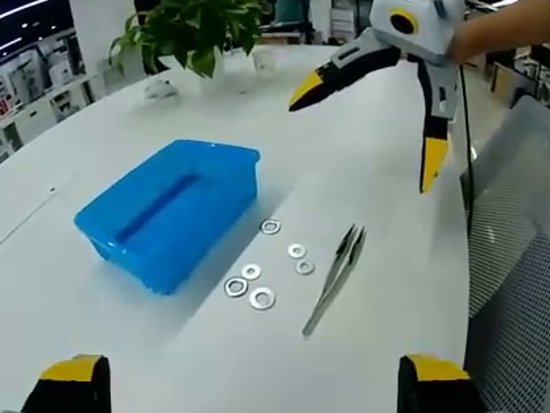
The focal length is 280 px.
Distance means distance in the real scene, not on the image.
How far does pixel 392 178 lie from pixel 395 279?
160 millimetres

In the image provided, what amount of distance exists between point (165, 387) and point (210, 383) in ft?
0.106

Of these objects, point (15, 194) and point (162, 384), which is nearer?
point (162, 384)

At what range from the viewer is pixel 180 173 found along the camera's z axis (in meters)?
0.339

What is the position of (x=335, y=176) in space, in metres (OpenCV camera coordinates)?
(0.076, -0.038, 0.341)

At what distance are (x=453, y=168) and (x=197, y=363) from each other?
0.414 meters

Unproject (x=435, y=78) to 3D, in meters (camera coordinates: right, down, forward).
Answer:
(0.151, -0.123, 0.210)

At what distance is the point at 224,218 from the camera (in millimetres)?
262

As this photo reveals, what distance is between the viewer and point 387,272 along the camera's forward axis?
222 millimetres

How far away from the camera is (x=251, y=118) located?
20.21 inches

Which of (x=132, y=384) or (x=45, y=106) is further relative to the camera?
(x=45, y=106)

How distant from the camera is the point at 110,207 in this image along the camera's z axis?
254 mm

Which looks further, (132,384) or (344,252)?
(344,252)

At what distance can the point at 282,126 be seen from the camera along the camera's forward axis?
0.471 m

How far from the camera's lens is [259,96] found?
2.054 ft

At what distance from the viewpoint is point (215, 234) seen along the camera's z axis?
0.255 metres

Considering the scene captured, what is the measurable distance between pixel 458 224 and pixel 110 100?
1.085 m

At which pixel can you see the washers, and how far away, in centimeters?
(256,272), 22.9 centimeters
